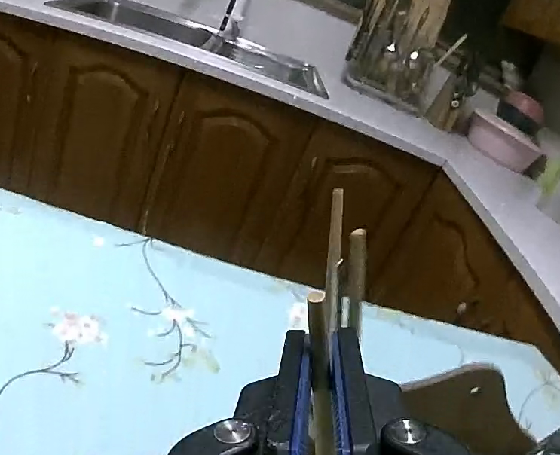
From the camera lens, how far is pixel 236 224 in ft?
4.21

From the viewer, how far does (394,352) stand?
0.48 meters

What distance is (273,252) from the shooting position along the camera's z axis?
133.6cm

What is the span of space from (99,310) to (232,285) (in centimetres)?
14.7

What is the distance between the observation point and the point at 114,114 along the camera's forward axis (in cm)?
111.7

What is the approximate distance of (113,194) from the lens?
1231 mm

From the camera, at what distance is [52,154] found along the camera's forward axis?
3.819 feet

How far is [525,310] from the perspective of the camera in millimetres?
727

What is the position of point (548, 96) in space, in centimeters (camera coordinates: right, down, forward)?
(106.8, -52.9, 159.0)

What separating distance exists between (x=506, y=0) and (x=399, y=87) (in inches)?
27.99

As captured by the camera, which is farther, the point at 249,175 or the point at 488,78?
the point at 488,78

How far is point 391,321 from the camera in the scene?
53.0cm

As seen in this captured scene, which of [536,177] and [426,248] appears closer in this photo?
[426,248]

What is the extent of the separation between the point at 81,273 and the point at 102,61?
2.709 feet

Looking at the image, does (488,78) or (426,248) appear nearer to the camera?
(426,248)

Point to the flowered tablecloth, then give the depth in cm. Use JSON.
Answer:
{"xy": [37, 334], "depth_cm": 32.9}

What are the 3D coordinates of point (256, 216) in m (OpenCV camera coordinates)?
(-0.064, -0.030, 1.273)

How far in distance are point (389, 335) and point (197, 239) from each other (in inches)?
34.78
